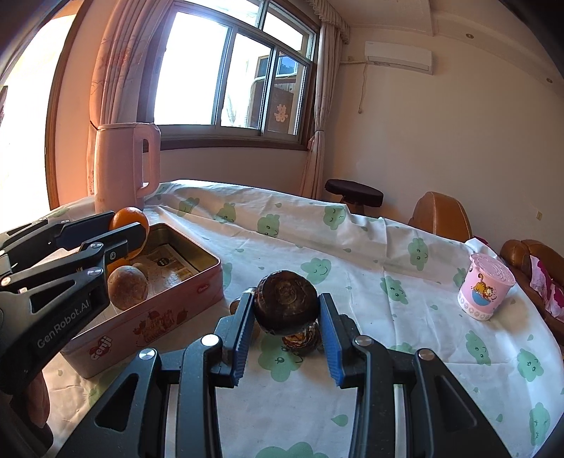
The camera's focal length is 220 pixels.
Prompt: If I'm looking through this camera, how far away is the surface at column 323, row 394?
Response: about 14.8 cm

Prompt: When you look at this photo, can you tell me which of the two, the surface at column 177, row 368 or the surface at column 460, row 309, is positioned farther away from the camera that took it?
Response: the surface at column 460, row 309

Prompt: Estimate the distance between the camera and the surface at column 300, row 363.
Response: about 17.6 cm

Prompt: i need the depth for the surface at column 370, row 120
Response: about 201.4 cm

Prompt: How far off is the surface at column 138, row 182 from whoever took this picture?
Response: about 39.5 cm

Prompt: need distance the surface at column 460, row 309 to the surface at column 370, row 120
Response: about 239.7 cm

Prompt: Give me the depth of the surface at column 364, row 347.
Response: about 7.1 cm

